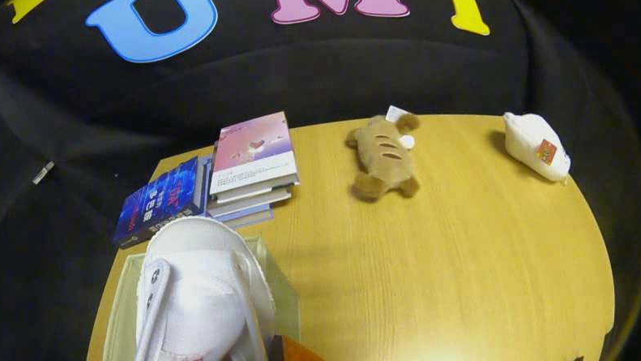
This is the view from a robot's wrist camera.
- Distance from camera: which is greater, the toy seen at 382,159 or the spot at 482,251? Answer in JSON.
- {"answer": "toy seen at 382,159"}
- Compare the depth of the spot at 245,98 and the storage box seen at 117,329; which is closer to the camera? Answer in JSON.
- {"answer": "storage box seen at 117,329"}
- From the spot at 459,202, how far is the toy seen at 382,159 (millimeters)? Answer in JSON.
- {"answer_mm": 168}
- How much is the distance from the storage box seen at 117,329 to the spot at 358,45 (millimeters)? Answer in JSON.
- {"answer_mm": 781}
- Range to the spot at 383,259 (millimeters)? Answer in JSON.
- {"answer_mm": 390}
